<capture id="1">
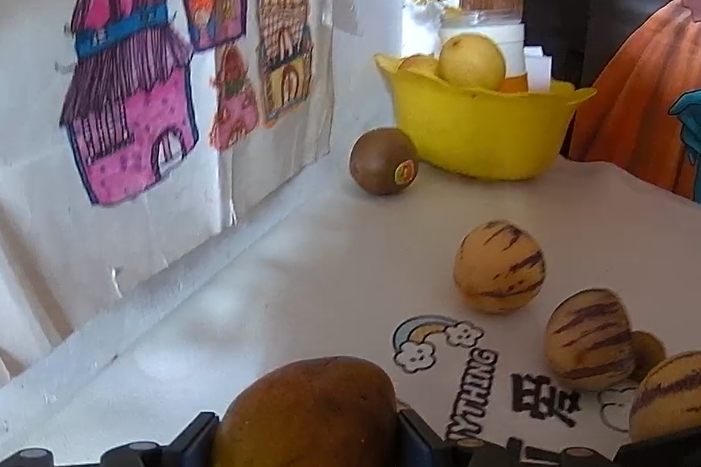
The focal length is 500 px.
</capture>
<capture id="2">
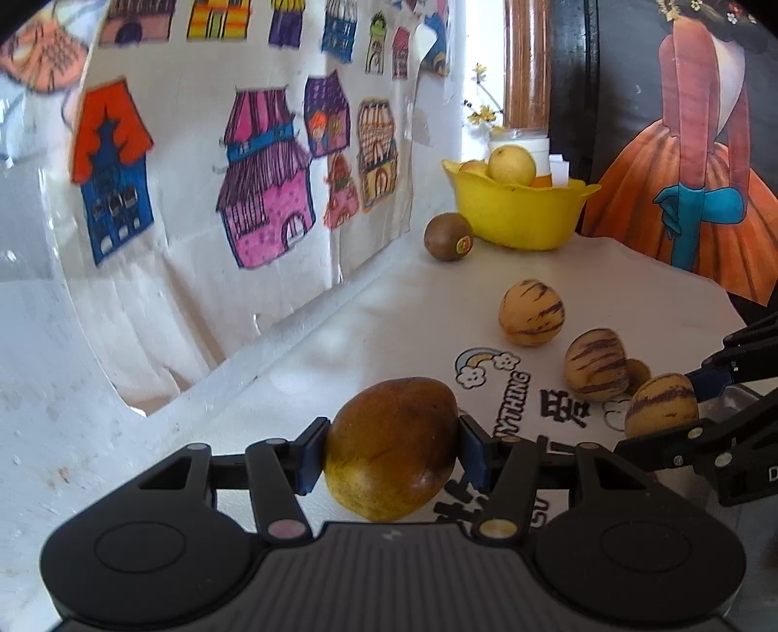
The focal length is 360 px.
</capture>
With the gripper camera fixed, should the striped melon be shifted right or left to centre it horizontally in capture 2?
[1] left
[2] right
1

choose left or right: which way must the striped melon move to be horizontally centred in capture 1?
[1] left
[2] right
1

